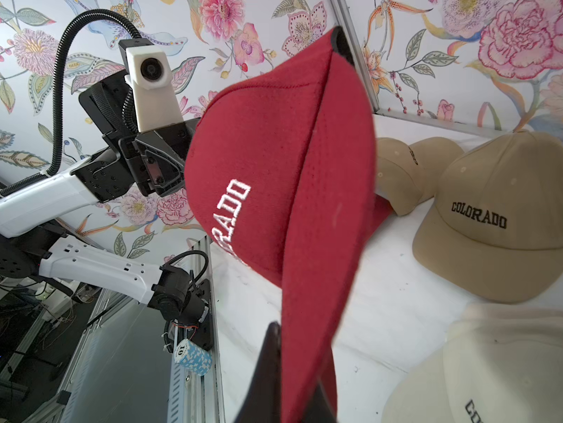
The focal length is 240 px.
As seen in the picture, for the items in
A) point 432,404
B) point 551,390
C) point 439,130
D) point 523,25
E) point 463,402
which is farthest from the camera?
point 439,130

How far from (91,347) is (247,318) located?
25.34 inches

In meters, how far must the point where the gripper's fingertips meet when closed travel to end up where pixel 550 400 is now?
0.230

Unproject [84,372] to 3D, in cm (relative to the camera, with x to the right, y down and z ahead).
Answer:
(-58.3, 44.6, 72.4)

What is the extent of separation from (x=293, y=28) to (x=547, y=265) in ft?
2.450

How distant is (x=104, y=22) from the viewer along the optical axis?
21.72 inches

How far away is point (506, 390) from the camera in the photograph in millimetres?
201

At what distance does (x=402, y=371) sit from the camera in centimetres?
31.8

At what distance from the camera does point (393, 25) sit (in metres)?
0.575

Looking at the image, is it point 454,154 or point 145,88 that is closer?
point 145,88

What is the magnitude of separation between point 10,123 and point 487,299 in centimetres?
102.4

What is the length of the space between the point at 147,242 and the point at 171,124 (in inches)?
26.95

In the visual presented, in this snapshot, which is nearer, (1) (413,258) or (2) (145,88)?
(2) (145,88)

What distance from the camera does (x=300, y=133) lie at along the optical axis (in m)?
0.090

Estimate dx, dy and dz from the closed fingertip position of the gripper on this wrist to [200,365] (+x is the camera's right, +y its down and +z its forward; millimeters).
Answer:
(-162, 235, 381)

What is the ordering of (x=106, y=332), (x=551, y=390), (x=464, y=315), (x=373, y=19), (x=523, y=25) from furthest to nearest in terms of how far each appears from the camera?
(x=106, y=332), (x=373, y=19), (x=523, y=25), (x=464, y=315), (x=551, y=390)

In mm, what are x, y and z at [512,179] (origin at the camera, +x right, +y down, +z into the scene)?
(305, -40, 307)

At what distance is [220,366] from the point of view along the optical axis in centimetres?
48.3

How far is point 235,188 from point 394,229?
0.425m

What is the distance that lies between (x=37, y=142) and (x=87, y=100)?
53.0 centimetres

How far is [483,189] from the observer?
326 mm

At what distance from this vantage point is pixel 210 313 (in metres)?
0.586

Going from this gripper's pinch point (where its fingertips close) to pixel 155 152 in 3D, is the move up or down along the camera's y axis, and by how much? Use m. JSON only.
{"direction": "up", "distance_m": 0.101}

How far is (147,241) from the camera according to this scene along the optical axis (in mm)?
824

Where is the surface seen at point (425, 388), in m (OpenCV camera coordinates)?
(0.162, 0.185, 0.271)

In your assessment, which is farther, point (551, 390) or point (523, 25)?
point (523, 25)

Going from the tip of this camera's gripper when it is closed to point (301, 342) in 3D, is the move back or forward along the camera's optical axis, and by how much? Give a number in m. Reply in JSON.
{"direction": "back", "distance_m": 0.032}
